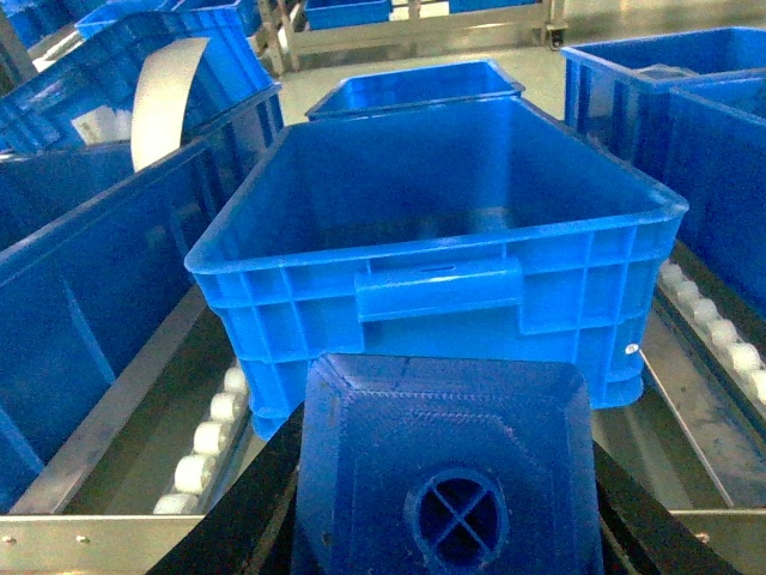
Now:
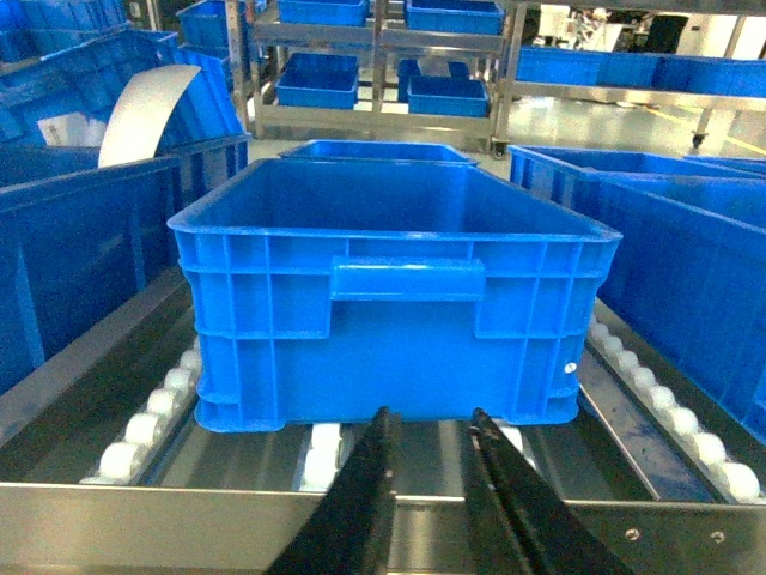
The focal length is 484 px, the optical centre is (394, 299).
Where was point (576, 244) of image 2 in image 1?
[628, 228]
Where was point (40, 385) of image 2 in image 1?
[114, 406]
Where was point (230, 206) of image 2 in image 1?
[252, 211]
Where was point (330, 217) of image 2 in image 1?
[368, 176]
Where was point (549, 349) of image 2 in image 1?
[606, 335]
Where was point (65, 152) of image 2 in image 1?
[101, 151]
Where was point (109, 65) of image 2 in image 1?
[121, 50]
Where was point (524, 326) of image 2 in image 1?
[575, 318]
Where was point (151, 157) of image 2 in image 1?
[177, 148]
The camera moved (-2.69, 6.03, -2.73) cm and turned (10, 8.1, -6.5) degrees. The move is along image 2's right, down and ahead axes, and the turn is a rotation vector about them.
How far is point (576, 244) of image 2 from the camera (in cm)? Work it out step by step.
In image 1: (628, 228)
Lens distortion: small
With the camera's turn undone = (628, 228) rotated by (-10, -8.1, 6.5) degrees = (549, 336)
Disparity in y = 336 - 244 = 92 px
Pixels from centre = 336 - 299 = 37 px
Depth = (focal length · move down - pixels from centre · move ahead) / disparity = (484 · 6.03 - 37 · (-2.73)) / 92 = (2918.52 - (-101.01)) / 92 = 3019.53 / 92 = 32.8 cm
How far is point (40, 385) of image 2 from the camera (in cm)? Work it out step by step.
In image 1: (114, 406)
Lens distortion: small
With the camera's turn undone = (114, 406) rotated by (-10, -8.1, 6.5) degrees = (-23, 473)
Disparity in y = 473 - 385 = 88 px
Pixels from centre = 473 - 299 = 174 px
Depth = (focal length · move down - pixels from centre · move ahead) / disparity = (484 · 6.03 - 174 · (-2.73)) / 88 = (2918.52 - (-475.02)) / 88 = 3393.54 / 88 = 38.6 cm
